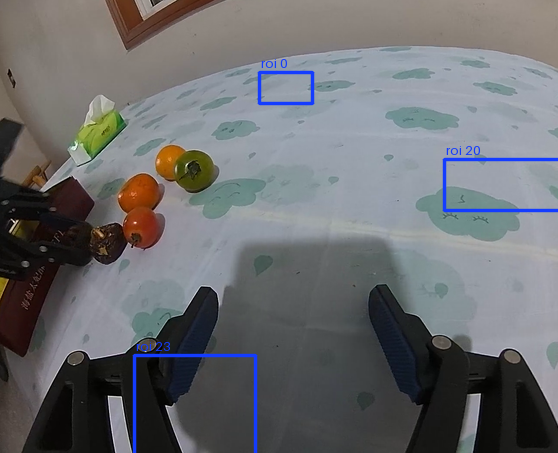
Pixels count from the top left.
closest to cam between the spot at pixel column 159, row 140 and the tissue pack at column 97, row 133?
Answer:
The nearer one is the spot at pixel column 159, row 140.
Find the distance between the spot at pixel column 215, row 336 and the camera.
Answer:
Maybe 13.2cm.
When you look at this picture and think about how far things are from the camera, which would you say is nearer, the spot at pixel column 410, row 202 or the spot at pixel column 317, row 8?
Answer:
The spot at pixel column 410, row 202 is nearer the lens.
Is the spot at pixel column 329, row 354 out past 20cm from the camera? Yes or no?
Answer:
No.
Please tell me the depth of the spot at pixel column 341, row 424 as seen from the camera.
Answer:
That's 8.6cm.
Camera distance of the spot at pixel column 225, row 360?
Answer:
12.1cm from the camera.
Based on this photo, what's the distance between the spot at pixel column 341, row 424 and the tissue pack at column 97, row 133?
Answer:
Somewhere around 63.9cm.
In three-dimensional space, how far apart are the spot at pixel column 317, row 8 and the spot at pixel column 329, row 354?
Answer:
Roughly 77.7cm in a straight line.
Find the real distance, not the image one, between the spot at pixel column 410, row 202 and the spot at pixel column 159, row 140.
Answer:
About 35.7cm, straight-line.
